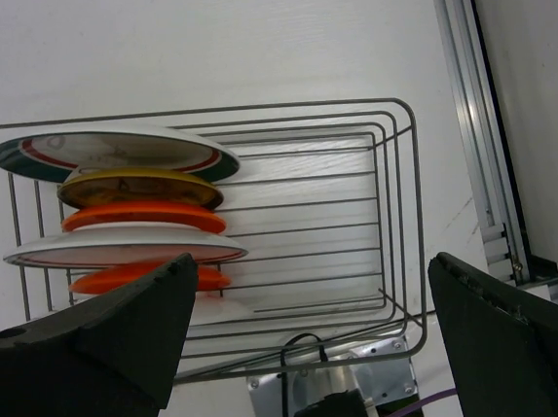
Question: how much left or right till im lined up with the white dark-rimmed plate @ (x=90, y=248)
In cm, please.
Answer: left: 15.6 cm

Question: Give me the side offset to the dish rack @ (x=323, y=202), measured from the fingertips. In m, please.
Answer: right: 0.013 m

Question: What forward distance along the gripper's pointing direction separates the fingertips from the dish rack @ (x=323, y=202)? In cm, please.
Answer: 22.4 cm

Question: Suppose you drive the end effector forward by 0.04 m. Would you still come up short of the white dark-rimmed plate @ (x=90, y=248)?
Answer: yes

